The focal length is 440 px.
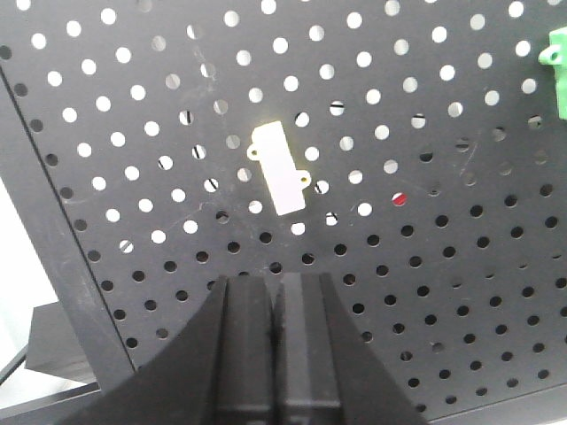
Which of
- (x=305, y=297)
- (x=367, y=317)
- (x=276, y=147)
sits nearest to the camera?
(x=305, y=297)

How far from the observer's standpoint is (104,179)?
192 mm

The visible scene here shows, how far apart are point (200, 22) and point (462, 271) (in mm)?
159

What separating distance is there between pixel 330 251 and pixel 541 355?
0.393 ft

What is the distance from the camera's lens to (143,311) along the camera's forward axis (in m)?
0.21

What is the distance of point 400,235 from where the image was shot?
0.652 ft

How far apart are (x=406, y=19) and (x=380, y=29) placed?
0.01 metres

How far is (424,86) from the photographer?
183 millimetres

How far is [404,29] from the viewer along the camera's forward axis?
0.18 m

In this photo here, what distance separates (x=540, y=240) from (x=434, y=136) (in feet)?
0.23

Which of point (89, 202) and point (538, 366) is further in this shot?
point (538, 366)

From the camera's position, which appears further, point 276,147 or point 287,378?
point 276,147

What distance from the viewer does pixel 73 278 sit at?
0.20 m

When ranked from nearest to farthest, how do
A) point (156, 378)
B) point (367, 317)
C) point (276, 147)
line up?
point (156, 378), point (276, 147), point (367, 317)

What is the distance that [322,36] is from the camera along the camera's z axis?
177mm

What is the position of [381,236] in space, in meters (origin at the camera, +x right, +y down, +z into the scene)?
(0.049, 0.020, 0.199)

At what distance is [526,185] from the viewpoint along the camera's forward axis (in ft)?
0.64

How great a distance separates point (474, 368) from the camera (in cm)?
21.9

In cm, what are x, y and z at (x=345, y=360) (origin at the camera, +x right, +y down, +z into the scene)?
(1.3, 3.0, 7.9)

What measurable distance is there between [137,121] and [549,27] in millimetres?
174

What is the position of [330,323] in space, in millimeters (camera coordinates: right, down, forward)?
(12, 27, 92)

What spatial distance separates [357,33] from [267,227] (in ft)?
0.30

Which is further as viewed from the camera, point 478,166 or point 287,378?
point 478,166
